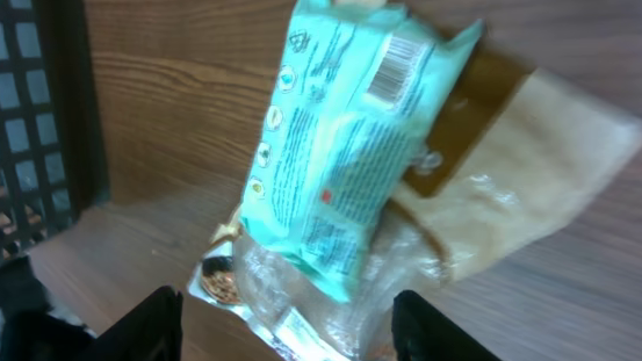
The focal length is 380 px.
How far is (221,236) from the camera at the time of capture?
25.4 centimetres

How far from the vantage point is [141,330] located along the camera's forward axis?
7.0cm

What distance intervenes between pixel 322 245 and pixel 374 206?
0.03 metres

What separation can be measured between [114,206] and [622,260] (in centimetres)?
41.8

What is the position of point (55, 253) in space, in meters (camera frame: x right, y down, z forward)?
(-0.417, 0.115, 0.564)

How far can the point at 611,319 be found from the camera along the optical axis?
16.6 cm

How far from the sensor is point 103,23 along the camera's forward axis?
0.997ft

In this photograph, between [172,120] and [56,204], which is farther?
[56,204]

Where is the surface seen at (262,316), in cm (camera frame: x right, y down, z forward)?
(-3.7, 8.6, 23.9)

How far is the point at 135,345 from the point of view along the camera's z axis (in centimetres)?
6.7

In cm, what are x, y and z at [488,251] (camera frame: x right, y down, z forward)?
(7.3, 3.1, 16.9)

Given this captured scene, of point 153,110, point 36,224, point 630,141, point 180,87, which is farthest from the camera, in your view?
point 36,224

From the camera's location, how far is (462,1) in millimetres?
158

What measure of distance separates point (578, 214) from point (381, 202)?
0.264ft

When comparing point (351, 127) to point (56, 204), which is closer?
point (351, 127)

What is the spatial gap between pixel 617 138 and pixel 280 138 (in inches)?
5.21

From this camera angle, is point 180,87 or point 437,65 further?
point 180,87

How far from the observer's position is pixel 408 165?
16.5cm

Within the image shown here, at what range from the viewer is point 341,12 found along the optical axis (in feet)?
0.54

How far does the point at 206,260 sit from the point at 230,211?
0.138 ft

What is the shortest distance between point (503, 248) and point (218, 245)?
0.17 metres

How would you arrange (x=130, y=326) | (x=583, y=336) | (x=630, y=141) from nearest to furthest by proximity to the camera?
(x=130, y=326)
(x=630, y=141)
(x=583, y=336)

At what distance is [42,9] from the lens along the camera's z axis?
0.28m
